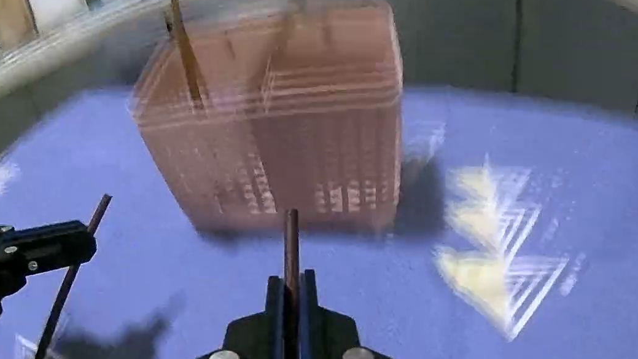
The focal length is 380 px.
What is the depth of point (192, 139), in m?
0.223
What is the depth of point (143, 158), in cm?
38.2
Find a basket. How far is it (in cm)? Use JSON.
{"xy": [295, 122], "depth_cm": 20.5}
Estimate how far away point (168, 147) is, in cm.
23.1
